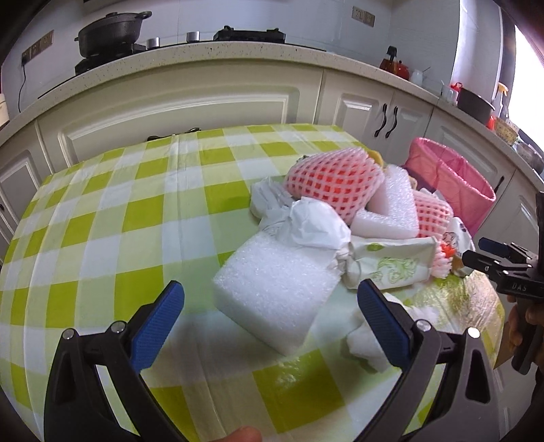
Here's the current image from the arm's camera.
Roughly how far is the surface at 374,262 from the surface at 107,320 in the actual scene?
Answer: 249 millimetres
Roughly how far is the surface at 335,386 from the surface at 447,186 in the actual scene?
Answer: 357 millimetres
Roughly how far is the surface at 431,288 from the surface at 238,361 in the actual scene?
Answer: 221 millimetres
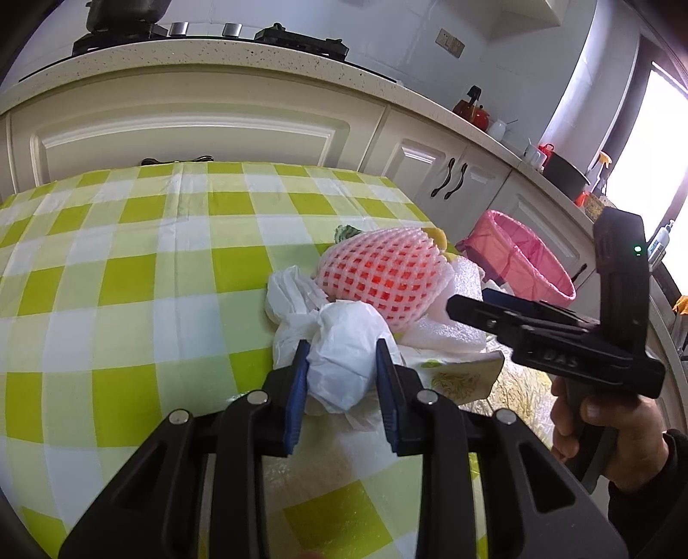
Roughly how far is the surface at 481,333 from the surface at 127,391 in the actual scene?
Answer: 265 millimetres
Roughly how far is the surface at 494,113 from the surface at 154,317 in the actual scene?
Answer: 1386 millimetres
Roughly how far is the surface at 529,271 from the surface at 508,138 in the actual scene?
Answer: 952 millimetres
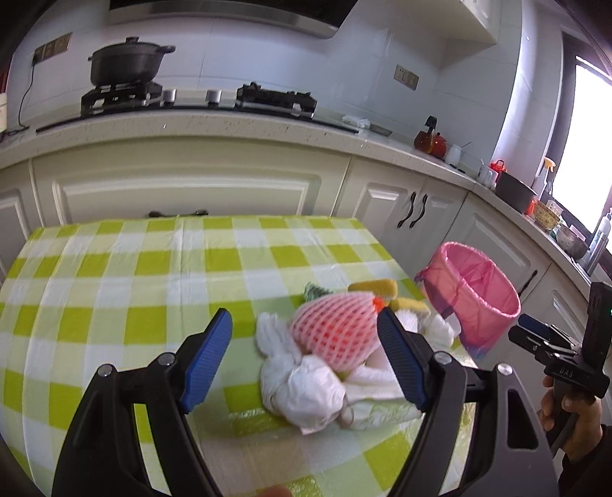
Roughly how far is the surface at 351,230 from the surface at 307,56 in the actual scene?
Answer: 801 millimetres
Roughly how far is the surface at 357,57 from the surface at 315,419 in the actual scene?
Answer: 1231 millimetres
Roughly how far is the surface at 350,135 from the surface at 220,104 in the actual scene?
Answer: 290 millimetres
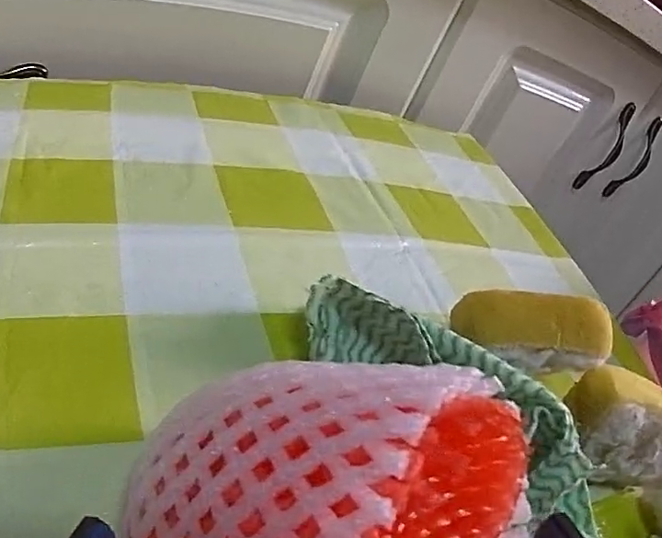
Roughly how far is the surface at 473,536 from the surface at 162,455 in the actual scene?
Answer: 69 millimetres
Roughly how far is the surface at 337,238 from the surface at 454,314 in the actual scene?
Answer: 90 millimetres
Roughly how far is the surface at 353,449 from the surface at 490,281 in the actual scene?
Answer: 241 millimetres
